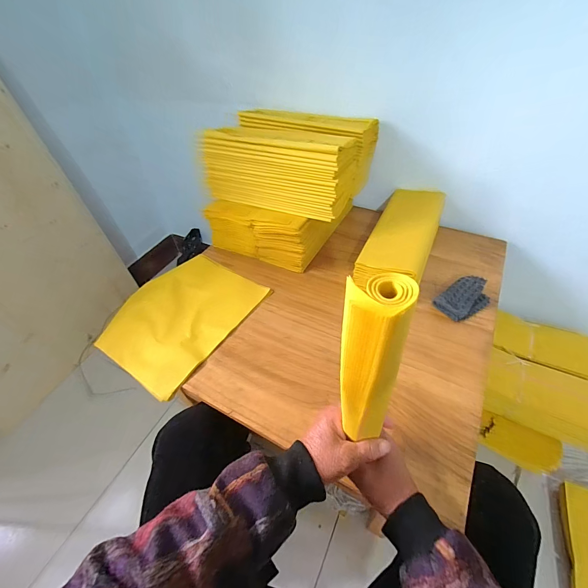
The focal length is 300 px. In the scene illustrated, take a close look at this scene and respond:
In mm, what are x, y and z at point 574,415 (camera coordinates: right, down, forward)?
(585, 253, 634)

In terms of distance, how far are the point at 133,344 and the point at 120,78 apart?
37.08 inches

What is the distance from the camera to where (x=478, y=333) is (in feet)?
1.833

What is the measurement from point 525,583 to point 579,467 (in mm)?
634

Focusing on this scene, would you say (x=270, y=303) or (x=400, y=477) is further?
(x=270, y=303)

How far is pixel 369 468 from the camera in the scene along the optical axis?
1.159ft

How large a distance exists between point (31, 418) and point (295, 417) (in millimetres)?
936

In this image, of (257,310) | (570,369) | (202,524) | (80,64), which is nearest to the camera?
(202,524)

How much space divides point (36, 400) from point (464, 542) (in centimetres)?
116.8

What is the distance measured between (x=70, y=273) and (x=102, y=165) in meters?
0.407

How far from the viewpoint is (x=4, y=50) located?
766 millimetres

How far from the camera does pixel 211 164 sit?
69.5 cm

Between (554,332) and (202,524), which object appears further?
(554,332)

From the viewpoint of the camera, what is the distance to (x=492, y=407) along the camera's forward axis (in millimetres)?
722

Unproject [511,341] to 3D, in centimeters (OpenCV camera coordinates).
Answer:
(56.1, 12.1, 78.4)

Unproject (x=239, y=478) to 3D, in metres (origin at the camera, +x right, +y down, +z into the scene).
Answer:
(-0.054, 0.182, 0.300)

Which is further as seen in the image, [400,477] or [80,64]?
[80,64]

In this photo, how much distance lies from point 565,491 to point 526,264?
24.04 inches

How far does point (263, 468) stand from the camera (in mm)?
305

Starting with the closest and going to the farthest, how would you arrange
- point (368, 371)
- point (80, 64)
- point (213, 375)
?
point (368, 371), point (213, 375), point (80, 64)

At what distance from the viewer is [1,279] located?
0.847m

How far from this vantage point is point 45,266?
91.9 centimetres

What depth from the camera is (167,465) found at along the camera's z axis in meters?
0.463
